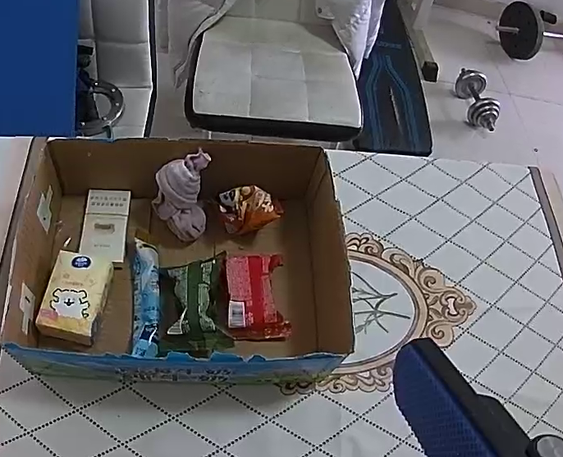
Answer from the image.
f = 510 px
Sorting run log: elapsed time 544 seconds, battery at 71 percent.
### More than 40 cm between the camera and the blue packet at pixel 145,299?
Yes

### Which one is more in the foreground, the blue board at pixel 7,58 or the white carton at pixel 105,217?
The white carton

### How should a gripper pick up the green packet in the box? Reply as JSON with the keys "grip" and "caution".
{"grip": "close gently around the middle of the packet", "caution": "avoid squeezing hard, as the wrapper could tear or the contents could be crushed"}

### How far is the table at pixel 468,292 located from the spot at pixel 102,257?
47.7 cm

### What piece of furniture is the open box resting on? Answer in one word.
Table

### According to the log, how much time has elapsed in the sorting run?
544 seconds

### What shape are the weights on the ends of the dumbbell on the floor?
Round discs

